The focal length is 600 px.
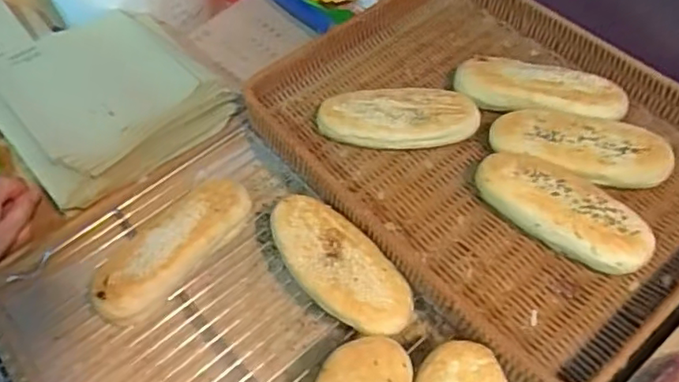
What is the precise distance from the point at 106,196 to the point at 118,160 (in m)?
0.04

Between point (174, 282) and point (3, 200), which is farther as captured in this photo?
point (3, 200)

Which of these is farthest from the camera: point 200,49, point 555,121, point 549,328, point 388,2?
point 200,49

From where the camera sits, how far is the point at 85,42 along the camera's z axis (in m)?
0.68

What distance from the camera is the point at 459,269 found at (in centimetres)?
50.0

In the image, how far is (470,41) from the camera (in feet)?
2.11

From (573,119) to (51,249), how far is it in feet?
1.59

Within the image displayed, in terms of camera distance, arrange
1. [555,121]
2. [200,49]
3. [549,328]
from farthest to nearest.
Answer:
1. [200,49]
2. [555,121]
3. [549,328]

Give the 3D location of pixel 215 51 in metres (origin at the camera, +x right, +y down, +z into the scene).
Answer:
(-0.155, -0.175, 0.759)

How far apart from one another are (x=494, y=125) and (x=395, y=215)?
0.410 ft

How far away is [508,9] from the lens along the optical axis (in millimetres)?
645

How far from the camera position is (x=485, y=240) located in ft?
1.69

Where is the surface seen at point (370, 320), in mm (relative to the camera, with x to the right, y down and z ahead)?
(24, 100, 463)

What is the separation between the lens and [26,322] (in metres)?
0.55

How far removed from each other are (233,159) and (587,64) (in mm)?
373

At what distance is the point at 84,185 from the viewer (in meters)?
0.56

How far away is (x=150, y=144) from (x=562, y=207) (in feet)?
1.25

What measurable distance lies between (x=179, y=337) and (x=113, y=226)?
4.86 inches

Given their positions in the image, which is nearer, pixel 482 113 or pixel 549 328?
pixel 549 328

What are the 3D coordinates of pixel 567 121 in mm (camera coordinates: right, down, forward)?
(203, -62, 538)

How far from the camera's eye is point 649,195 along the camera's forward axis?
53.0 centimetres

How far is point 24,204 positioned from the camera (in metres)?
0.57

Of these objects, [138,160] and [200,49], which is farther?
[200,49]
